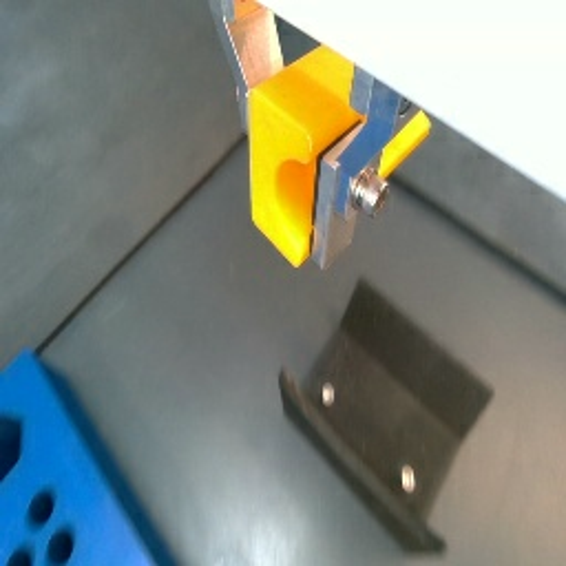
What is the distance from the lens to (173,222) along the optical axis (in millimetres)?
386

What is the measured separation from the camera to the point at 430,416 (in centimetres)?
27.8

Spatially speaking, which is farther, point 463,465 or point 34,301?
point 34,301

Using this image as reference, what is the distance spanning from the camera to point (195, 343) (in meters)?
0.327

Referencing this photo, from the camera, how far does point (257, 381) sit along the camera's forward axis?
30.8cm

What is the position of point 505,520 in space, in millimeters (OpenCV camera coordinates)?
(168, 130, 252)

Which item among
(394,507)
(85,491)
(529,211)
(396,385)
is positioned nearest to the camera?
(394,507)

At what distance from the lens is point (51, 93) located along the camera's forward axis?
32.1 centimetres

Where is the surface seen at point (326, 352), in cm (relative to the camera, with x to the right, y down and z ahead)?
(4.4, 4.5, 30.6)

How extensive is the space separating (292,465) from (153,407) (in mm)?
128

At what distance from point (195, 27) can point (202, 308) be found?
23.6 centimetres

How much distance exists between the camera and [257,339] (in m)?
0.324

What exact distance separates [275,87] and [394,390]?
0.756 feet

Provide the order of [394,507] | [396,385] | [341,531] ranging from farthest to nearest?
[396,385] → [341,531] → [394,507]

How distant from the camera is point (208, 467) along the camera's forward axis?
28.3 cm

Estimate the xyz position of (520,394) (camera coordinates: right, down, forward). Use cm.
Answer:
(20.3, 6.8, 28.5)

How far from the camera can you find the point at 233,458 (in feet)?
0.933

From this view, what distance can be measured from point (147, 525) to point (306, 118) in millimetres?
248

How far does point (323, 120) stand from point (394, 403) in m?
0.223

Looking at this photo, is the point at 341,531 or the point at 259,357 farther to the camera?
the point at 259,357

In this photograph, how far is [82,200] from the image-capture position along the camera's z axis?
33.9cm

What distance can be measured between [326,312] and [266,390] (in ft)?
0.258

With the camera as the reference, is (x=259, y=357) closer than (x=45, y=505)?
No
